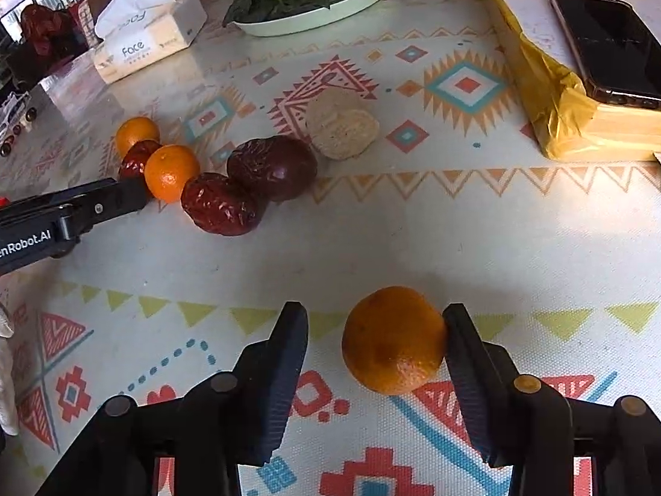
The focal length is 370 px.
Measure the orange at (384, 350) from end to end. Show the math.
Actual size ≈ 3.2 cm
Edge pixels: (357, 379), (430, 303)
Apparent size = √((430 - 357)² + (379 - 303)²) = 105 px
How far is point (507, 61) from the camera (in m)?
0.219
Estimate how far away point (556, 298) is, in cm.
12.4
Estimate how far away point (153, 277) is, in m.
0.170
